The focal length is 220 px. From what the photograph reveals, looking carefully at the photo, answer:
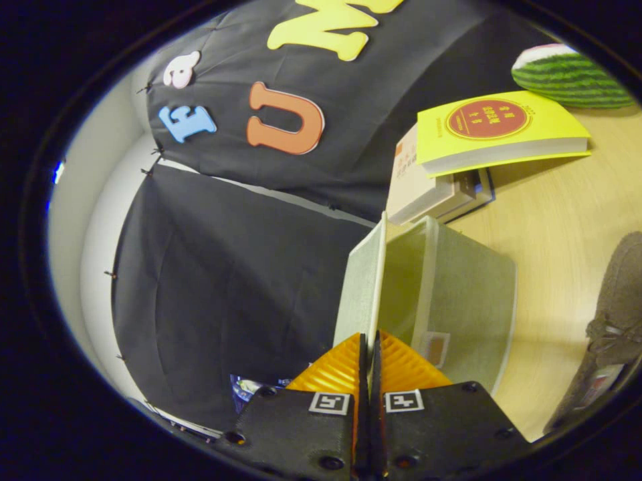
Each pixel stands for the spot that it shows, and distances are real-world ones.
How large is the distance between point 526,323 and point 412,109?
603mm

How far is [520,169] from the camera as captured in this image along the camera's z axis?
9.00 inches

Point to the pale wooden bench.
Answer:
[574, 207]

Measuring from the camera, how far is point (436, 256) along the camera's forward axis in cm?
18.9

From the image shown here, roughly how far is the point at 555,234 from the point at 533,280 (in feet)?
0.26

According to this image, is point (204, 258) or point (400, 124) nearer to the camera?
point (400, 124)

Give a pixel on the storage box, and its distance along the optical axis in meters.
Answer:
(461,294), 0.181 meters

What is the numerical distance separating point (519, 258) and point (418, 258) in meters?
0.18

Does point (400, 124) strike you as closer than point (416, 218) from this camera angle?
No

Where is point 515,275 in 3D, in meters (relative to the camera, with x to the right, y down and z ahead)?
(0.266, 0.055, 0.213)

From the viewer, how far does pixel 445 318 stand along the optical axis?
0.555 ft

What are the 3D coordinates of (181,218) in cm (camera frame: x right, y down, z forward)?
(-74.9, -13.5, 98.7)

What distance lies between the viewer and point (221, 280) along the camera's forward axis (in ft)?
3.07

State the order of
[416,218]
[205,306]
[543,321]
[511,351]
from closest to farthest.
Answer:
1. [543,321]
2. [511,351]
3. [416,218]
4. [205,306]

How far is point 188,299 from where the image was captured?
2.942ft

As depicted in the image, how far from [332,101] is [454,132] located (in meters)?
0.43

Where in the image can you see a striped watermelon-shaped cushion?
[567,77]

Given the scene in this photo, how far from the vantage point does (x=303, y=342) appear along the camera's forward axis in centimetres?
89.5

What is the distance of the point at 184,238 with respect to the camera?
3.167 ft

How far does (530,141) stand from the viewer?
5.85 inches
